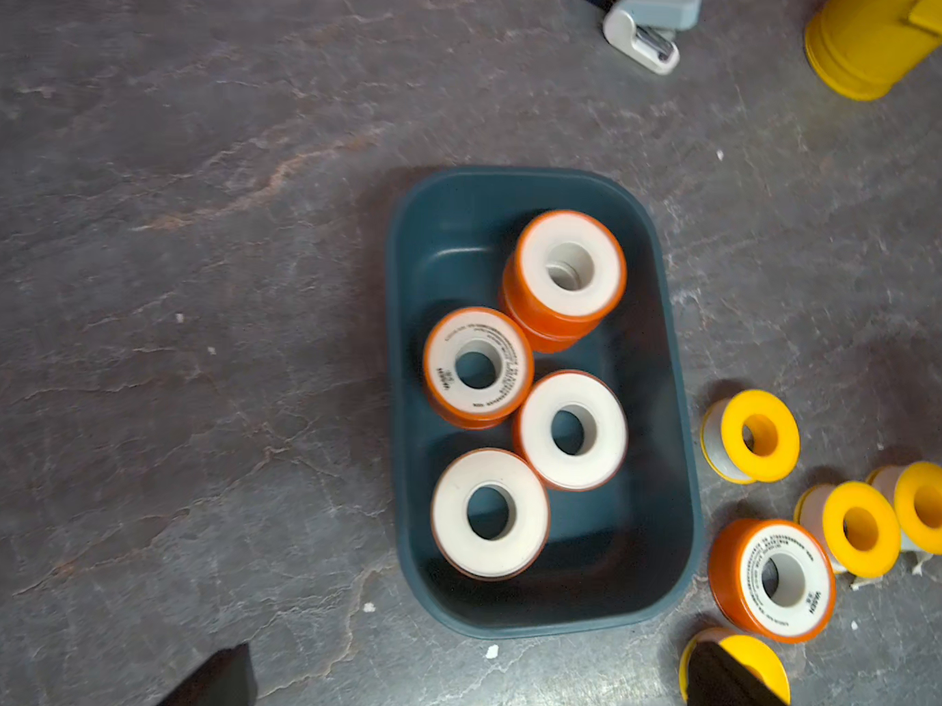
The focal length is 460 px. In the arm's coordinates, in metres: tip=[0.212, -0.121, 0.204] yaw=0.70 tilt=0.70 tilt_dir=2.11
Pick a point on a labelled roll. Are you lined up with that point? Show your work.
Labelled roll: pixel (492, 559)
Where the gripper would land if it went straight down: (429, 577)
Gap right in the image ≈ 0.038 m
Gap up in the image ≈ 0.006 m
Image right, in the arm's axes = (cos(yaw), sin(yaw)) = (cos(0.70), sin(0.70)) = (0.765, 0.644)
Image up, in the arm's axes = (-sin(yaw), cos(yaw)) = (-0.644, 0.765)
Move = gap right * image right + gap up * image up = 0.038 * (0.765, 0.644) + 0.006 * (-0.644, 0.765) = (0.025, 0.029) m
New position = tip + move = (0.212, -0.121) + (0.025, 0.029) = (0.237, -0.092) m
Length of the move = sqrt(0.025^2 + 0.029^2) = 0.038 m
Lined up (within 0.02 m)? 0.038 >= 0.02, so no
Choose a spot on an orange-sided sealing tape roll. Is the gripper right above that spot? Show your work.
Orange-sided sealing tape roll: pixel (788, 616)
Where the gripper would land if it went straight down: (429, 577)
Gap right in the image ≈ 0.227 m
Gap up in the image ≈ -0.029 m
Image right, in the arm's axes = (cos(yaw), sin(yaw)) = (cos(0.70), sin(0.70)) = (0.765, 0.644)
Image up, in the arm's axes = (-sin(yaw), cos(yaw)) = (-0.644, 0.765)
Move = gap right * image right + gap up * image up = 0.227 * (0.765, 0.644) + (-0.029) * (-0.644, 0.765) = (0.192, 0.124) m
New position = tip + move = (0.212, -0.121) + (0.192, 0.124) = (0.404, 0.003) m
Length of the move = sqrt(0.192^2 + 0.124^2) = 0.229 m
Lined up (within 0.02 m)? 0.229 >= 0.02, so no
